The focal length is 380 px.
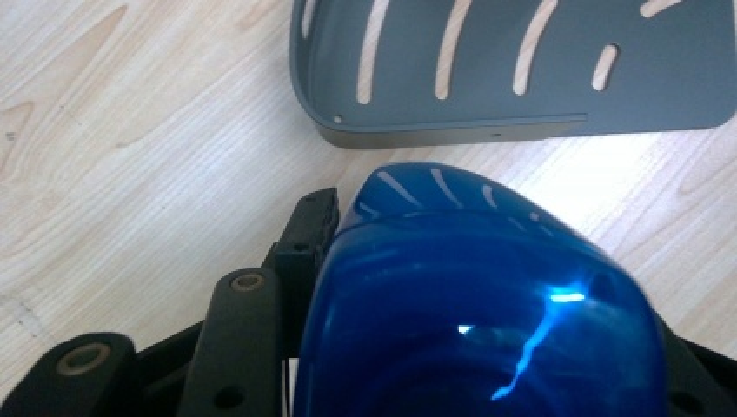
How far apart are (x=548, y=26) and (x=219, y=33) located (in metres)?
0.173

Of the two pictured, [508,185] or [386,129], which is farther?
[508,185]

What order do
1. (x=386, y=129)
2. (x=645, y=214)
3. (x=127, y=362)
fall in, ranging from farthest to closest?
1. (x=645, y=214)
2. (x=386, y=129)
3. (x=127, y=362)

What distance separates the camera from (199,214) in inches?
7.83

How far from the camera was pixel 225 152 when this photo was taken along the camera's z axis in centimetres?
19.9

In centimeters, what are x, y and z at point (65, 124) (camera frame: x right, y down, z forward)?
(-16.3, -4.6, 20.1)

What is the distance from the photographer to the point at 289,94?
0.199 metres

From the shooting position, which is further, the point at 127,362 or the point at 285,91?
the point at 285,91

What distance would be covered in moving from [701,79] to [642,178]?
5.9 centimetres

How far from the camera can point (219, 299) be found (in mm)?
75

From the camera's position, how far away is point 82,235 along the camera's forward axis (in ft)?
0.656

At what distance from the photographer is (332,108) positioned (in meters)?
0.197

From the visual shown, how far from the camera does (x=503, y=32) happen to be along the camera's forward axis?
196 mm

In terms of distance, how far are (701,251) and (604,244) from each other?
0.050m

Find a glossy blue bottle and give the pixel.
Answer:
(487,296)

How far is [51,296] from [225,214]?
0.104 metres

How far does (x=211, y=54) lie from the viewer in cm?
19.9

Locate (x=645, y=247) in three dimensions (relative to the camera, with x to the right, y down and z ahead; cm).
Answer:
(14.4, 2.0, 19.4)
